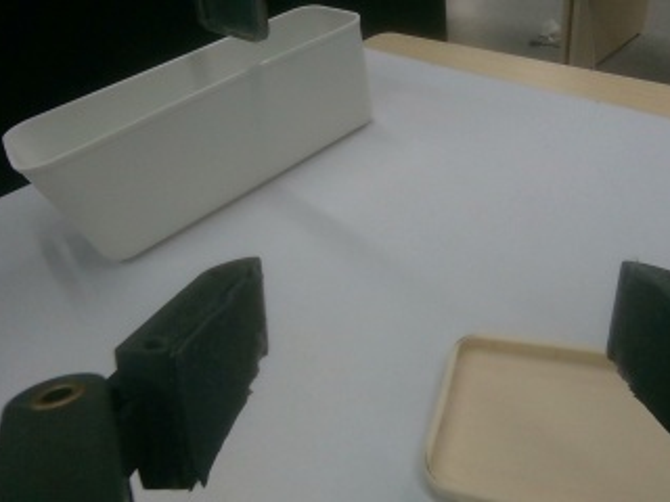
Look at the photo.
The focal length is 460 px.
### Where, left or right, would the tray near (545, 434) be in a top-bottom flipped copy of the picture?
Right.

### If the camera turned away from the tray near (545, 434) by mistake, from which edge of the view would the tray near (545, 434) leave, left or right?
Right.

